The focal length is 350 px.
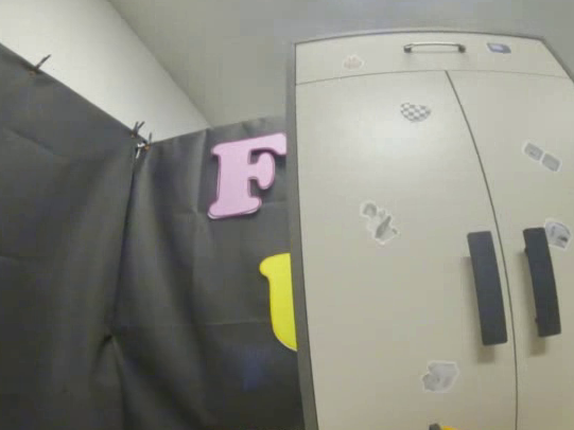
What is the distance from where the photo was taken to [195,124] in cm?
258.4

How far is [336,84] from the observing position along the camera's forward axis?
0.557 metres

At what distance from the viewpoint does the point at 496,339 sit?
0.983 feet

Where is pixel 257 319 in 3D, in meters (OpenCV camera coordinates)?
(-0.094, 0.347, 0.961)

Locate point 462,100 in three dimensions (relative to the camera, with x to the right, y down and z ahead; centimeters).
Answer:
(27.3, -22.8, 47.7)

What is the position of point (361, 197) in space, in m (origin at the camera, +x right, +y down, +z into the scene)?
(0.100, -0.029, 0.456)

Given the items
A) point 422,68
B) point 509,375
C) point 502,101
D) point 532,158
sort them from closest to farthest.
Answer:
point 509,375 < point 532,158 < point 502,101 < point 422,68

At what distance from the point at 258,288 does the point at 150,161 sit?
0.755 m

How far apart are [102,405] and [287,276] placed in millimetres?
737

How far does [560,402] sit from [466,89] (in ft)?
1.875

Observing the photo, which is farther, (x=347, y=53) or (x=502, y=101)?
(x=347, y=53)

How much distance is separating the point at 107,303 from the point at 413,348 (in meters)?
0.960

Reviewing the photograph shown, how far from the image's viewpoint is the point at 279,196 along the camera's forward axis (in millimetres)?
1122

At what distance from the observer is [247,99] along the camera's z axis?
265.9 centimetres

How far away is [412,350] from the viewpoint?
1.183ft

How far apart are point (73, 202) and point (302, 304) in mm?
900

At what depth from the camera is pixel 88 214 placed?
99.5cm

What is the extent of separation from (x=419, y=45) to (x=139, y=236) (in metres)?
1.044

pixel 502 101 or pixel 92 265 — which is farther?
pixel 92 265

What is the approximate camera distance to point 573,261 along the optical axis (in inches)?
13.19

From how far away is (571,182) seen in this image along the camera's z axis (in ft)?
1.229

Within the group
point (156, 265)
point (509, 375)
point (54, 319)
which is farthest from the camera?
point (156, 265)

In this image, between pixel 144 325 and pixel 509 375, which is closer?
pixel 509 375
